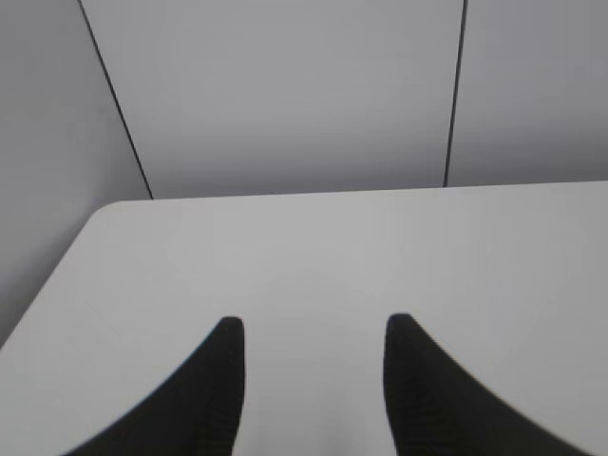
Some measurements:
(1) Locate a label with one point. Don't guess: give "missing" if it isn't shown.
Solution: missing
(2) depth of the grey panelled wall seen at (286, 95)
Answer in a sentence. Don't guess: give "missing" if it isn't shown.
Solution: The scene depth at the grey panelled wall seen at (286, 95) is 52.3 centimeters.
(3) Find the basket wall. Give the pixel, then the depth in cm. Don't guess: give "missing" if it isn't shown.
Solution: missing
